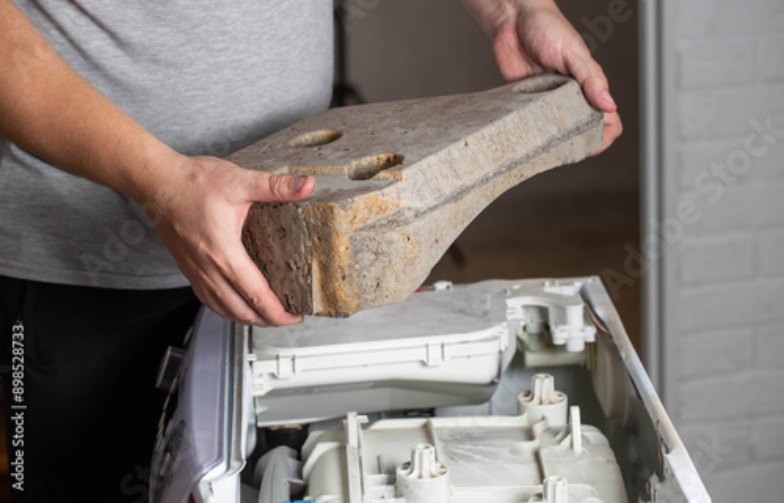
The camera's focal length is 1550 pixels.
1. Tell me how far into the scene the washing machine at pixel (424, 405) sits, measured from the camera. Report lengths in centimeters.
I'd say 163.0cm.
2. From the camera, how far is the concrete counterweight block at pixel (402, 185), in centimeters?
Roughly 135.1cm.
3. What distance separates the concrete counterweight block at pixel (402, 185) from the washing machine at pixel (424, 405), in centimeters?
~35.5cm
